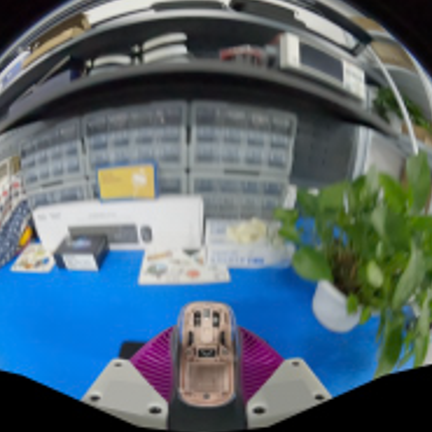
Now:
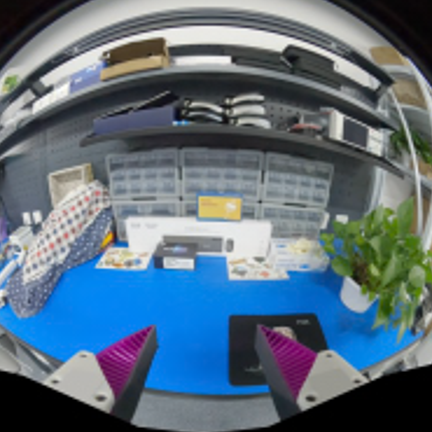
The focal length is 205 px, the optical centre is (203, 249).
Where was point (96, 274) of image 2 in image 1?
[11, 277]
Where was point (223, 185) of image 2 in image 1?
[134, 153]
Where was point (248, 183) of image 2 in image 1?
[168, 146]
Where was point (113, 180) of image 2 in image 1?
[25, 168]
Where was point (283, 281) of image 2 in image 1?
[221, 284]
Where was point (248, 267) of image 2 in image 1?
[171, 264]
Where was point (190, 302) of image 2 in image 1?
[80, 317]
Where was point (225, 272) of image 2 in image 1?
[138, 271]
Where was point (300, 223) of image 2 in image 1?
[251, 198]
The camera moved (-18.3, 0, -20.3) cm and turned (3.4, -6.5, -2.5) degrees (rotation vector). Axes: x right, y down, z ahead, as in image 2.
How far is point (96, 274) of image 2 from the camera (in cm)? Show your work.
Same point in image 1: (11, 277)
Lens distortion: too large to triangulate
Estimated depth ≈ 67.1 cm
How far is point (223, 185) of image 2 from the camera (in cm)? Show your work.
Same point in image 1: (134, 153)
Lens distortion: too large to triangulate
Estimated depth ≈ 70.9 cm
